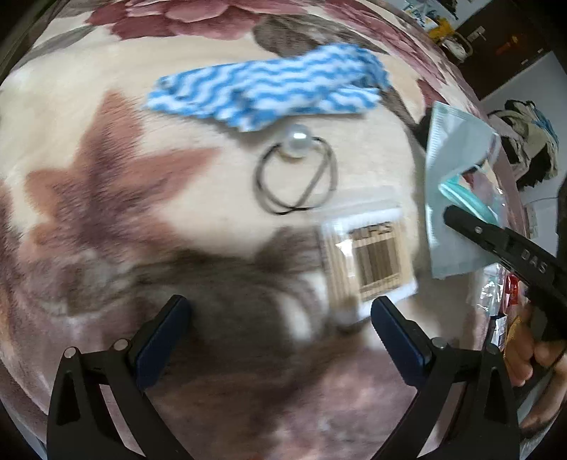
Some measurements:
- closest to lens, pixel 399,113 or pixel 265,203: Pixel 265,203
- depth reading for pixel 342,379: 5.1 inches
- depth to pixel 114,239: 4.1 inches
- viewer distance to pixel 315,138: 5.6 inches
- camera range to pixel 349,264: 5.2 inches
